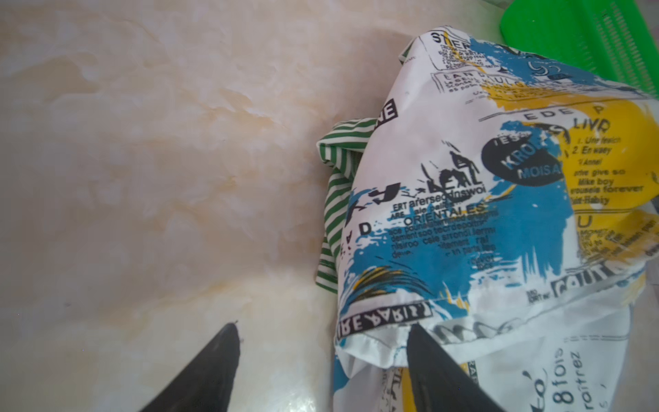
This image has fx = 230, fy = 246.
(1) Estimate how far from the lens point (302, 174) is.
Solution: The camera is 208 mm from point (302, 174).
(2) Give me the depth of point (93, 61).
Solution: 165 mm or so.
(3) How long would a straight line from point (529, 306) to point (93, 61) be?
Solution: approx 313 mm
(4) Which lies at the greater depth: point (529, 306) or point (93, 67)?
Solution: Point (93, 67), I'd say.
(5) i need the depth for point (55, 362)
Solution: It's roughly 129 mm from the lens.
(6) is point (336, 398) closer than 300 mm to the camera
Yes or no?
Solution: Yes.
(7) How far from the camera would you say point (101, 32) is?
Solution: The camera is 171 mm from point (101, 32).
